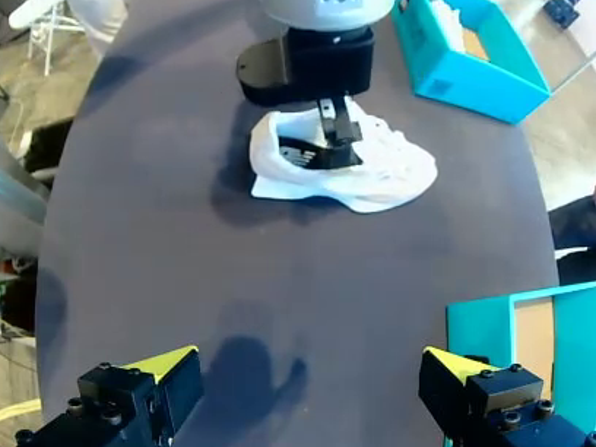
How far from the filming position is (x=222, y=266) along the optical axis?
40.1 cm

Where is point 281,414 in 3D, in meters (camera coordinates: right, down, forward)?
(-0.025, 0.252, 0.352)

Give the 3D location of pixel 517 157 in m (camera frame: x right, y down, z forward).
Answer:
(0.497, -0.160, 0.559)

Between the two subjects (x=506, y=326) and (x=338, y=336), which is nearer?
(x=506, y=326)

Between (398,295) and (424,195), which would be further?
(424,195)

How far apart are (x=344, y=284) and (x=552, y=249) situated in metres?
0.506

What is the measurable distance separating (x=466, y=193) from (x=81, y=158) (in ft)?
2.215

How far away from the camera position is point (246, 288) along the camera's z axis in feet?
1.302

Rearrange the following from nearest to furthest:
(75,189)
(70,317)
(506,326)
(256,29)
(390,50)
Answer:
(506,326) < (70,317) < (75,189) < (256,29) < (390,50)

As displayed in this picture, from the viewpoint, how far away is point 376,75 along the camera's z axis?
548mm

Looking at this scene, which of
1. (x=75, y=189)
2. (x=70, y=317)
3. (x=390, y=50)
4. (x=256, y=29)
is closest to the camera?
(x=70, y=317)

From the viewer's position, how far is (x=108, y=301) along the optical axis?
1.180 feet

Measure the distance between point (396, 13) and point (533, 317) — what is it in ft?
2.465

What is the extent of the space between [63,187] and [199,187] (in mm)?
244

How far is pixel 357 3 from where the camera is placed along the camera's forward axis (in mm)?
148

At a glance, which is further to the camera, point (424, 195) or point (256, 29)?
point (256, 29)

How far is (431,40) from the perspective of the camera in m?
0.468

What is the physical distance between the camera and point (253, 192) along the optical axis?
16.50 inches

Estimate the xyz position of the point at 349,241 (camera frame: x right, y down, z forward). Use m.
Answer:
(0.074, 0.026, 0.437)

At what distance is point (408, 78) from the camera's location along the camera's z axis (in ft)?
1.848

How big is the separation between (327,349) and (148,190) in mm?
342

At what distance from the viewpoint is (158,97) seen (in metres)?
0.464

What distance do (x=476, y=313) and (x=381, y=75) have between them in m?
0.471
